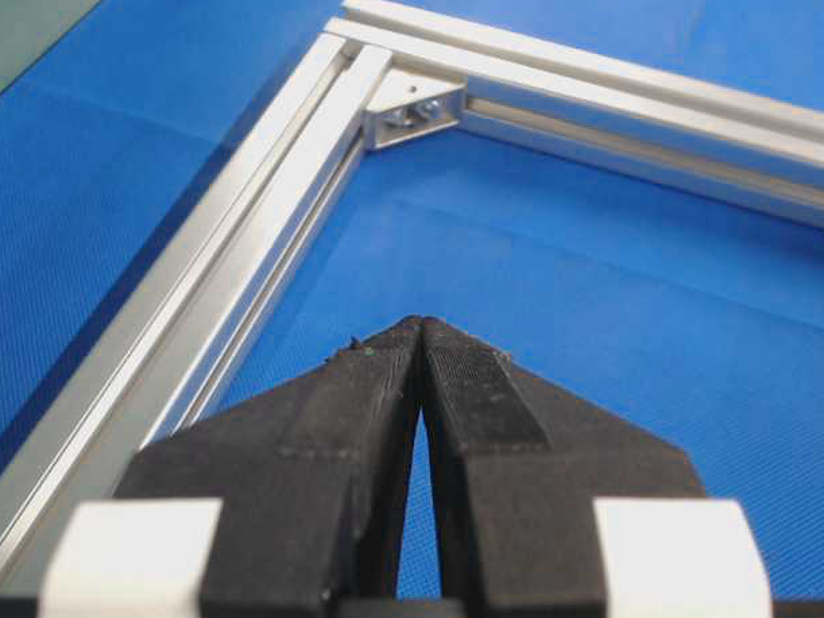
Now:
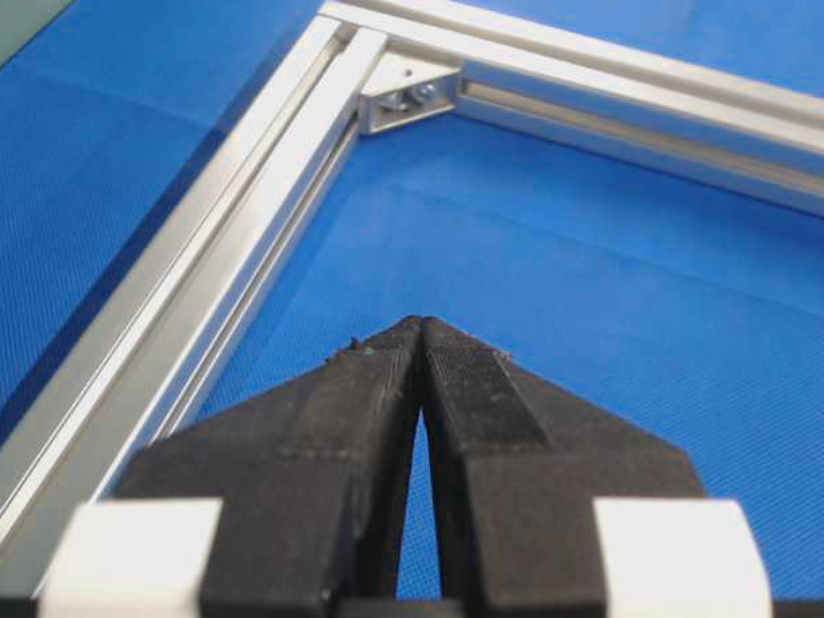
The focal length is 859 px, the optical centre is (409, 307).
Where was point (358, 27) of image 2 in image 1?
[363, 44]
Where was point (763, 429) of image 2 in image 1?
[767, 439]
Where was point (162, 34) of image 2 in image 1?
[170, 51]
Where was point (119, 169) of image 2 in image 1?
[128, 183]
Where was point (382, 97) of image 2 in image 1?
[387, 113]
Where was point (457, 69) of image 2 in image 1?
[461, 85]
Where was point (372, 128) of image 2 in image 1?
[378, 144]
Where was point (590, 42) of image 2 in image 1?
[592, 59]
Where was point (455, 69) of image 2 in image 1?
[458, 85]
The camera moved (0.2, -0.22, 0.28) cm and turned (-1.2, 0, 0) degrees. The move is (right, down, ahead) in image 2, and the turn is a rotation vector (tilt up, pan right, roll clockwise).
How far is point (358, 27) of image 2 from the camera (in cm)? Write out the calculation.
In image 1: (363, 44)
Lens distortion: small
Corrected for the turn = (363, 44) rotated by (1.2, 0, 0) degrees = (363, 24)
Shift in x = 363 - 358 = 5 px, too small to triangulate
Depth by eye: about 31.0 cm
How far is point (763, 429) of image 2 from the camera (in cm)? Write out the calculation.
In image 1: (767, 439)
Lens distortion: small
Corrected for the turn = (767, 439) rotated by (1.2, 0, 0) degrees = (766, 421)
Shift in y = 421 - 429 = -8 px, too small to triangulate
Depth by eye: about 25.5 cm
